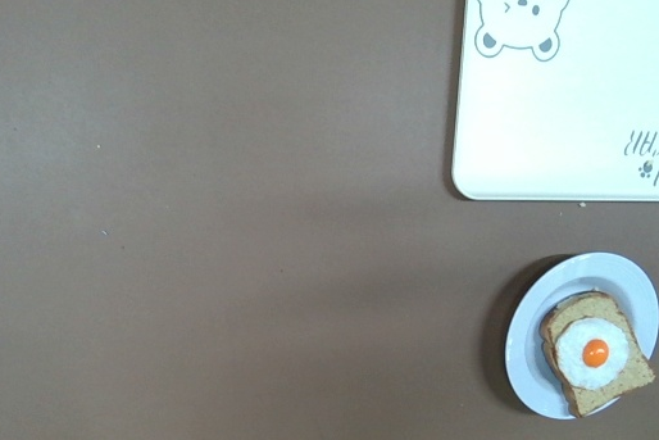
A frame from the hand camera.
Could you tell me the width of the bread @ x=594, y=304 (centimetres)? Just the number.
11.1
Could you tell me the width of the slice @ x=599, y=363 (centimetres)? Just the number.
11.1
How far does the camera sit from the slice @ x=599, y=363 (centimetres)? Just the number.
61.2
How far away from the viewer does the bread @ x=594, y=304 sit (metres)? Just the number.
0.614
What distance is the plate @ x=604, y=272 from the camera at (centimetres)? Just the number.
60.2
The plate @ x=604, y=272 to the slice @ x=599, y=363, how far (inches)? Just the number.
4.5
